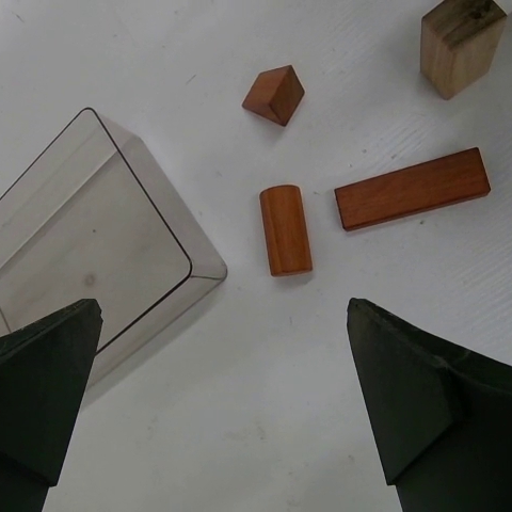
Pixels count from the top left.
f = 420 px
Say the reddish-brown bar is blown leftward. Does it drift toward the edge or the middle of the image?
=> the middle
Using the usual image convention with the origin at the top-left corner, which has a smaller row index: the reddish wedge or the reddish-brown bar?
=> the reddish wedge
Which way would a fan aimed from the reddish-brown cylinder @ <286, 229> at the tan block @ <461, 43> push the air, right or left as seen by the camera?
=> right
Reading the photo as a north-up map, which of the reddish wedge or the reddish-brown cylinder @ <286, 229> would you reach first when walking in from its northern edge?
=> the reddish wedge
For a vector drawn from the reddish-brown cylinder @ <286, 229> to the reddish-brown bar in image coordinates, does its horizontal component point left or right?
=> right
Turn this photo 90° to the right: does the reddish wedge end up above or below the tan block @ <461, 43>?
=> above
